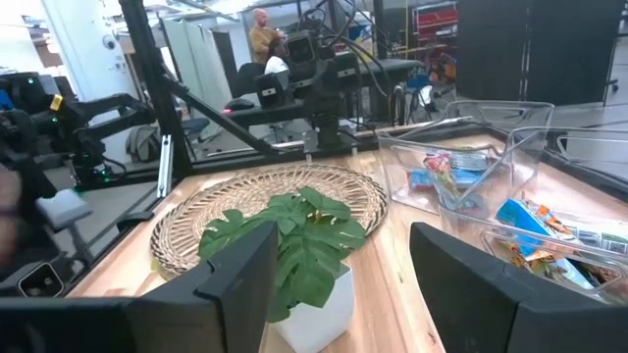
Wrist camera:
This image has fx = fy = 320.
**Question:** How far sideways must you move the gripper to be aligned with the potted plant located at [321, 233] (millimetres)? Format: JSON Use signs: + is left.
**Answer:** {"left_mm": 7}

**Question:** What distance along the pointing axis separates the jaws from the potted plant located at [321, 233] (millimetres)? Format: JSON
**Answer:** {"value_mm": 108}

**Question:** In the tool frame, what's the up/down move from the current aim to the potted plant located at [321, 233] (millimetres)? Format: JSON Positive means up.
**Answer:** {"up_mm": -63}

